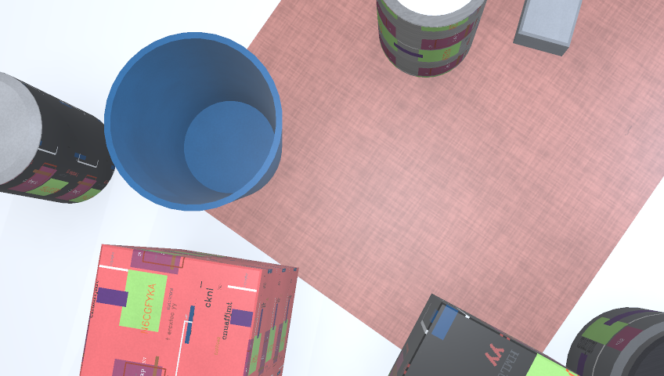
**Question:** Can you tell me which is farther away, the cup near (x=194, y=122) or the surface at (x=16, y=105)?
**Answer:** cup near (x=194, y=122)

**Question:** How much deeper does the surface at (x=648, y=67) sit in the image than the surface at (x=48, y=116) (cm)?
**Answer:** 10.3

**Question:** What distance separates the cup near (x=194, y=122) from the surface at (x=648, y=67) (cm)?
**Answer:** 25.5

**Question:** how far away is the surface at (x=158, y=150) from the surface at (x=16, y=105)
Give it in cm.
**Answer:** 9.7

**Question:** What is the depth value of the surface at (x=182, y=45) (cm)?
**Answer:** 49.1

**Question:** Quick sanity check: the surface at (x=58, y=158) more than 27 centimetres out from the camera?
**Answer:** Yep.

**Question:** In this picture, how far from the camera is the surface at (x=158, y=150) (cm)?
**Answer:** 54.4

